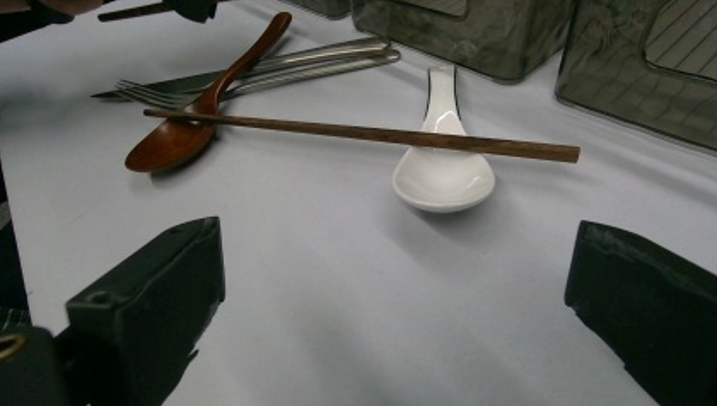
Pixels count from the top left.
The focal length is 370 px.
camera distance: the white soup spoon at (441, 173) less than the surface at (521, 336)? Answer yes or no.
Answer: no
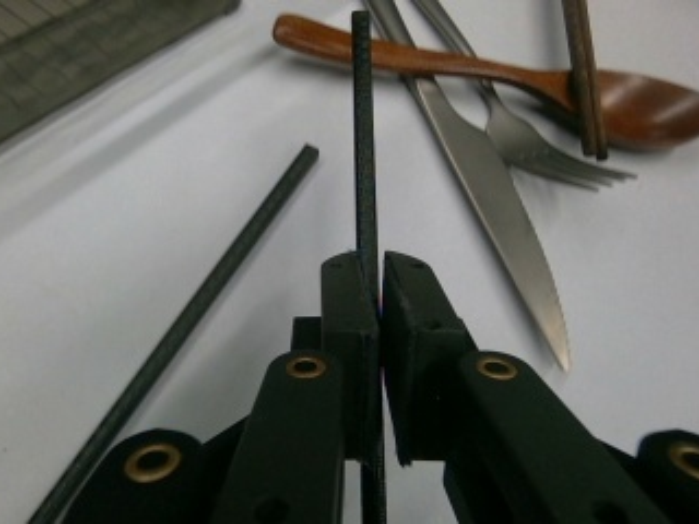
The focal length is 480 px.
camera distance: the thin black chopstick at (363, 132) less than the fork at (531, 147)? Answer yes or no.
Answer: yes
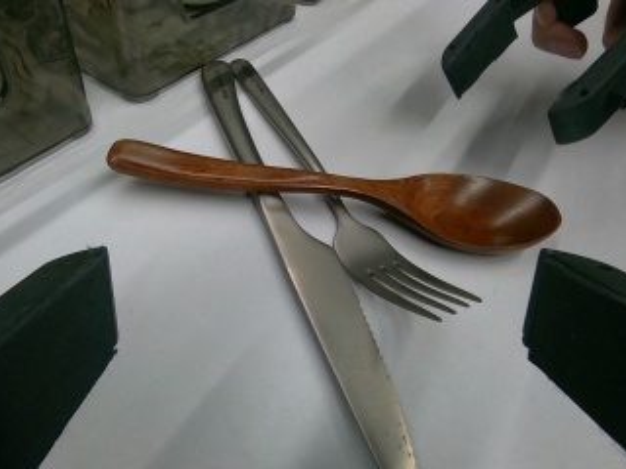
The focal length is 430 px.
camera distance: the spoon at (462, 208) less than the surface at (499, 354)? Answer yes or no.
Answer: no
